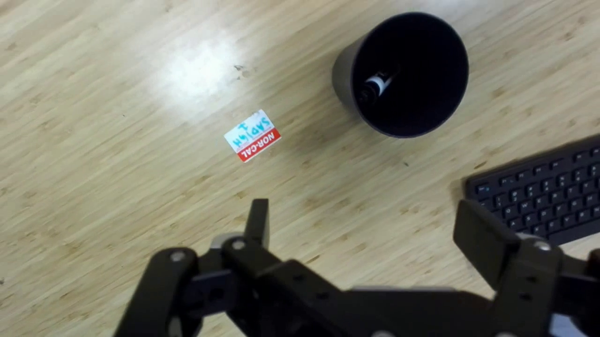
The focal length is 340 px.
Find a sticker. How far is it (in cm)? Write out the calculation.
Location: (252, 135)
Endpoints: (233, 150), (272, 122)
Size in pixels = √((272 − 233)² + (150 − 122)²) = 48 px
Real size ≈ 5.2 cm
Distance from the camera = focal length × real size / size in pixels = 340 × 5.2 / 48 = 36.8 cm
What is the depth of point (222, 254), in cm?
11.2
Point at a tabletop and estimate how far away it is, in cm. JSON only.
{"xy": [117, 197], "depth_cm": 37.1}
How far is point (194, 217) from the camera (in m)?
0.39
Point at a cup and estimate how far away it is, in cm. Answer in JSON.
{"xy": [424, 86], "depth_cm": 29.7}
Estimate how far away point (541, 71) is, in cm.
38.4
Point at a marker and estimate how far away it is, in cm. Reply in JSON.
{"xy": [376, 85], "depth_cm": 27.8}
